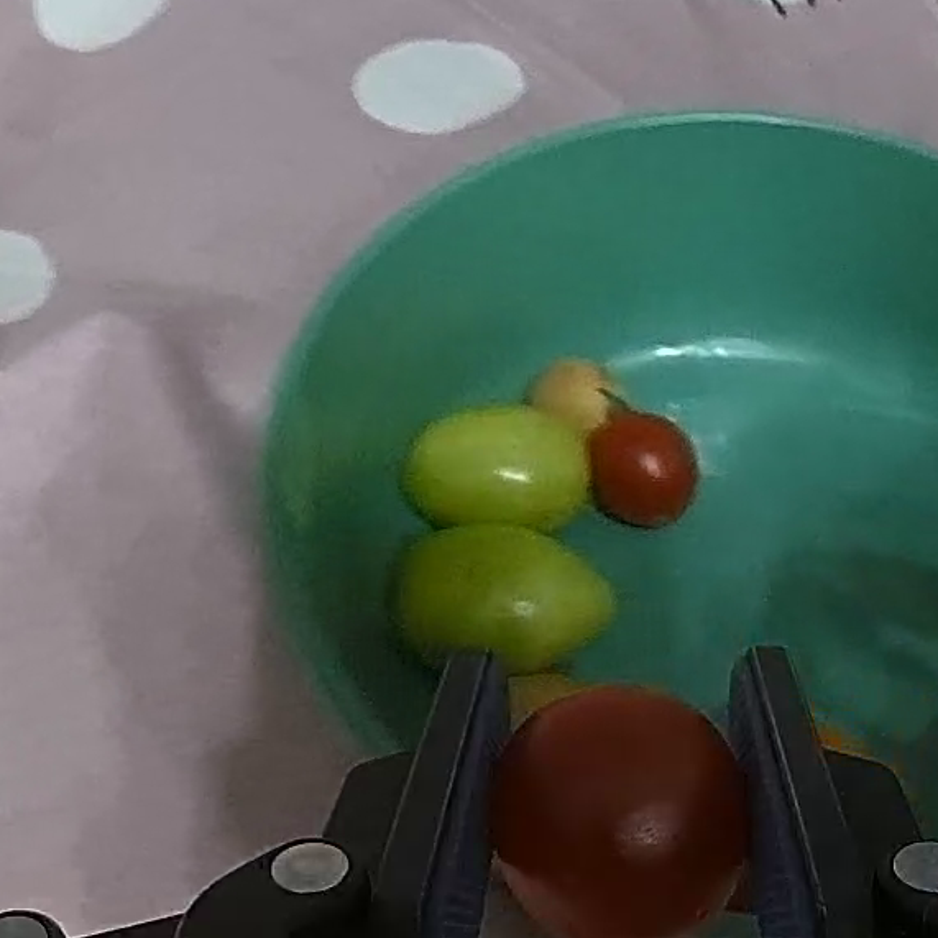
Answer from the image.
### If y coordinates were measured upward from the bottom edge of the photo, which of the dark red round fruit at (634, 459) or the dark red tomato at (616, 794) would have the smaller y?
the dark red tomato

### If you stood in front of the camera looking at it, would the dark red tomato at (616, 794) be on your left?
yes

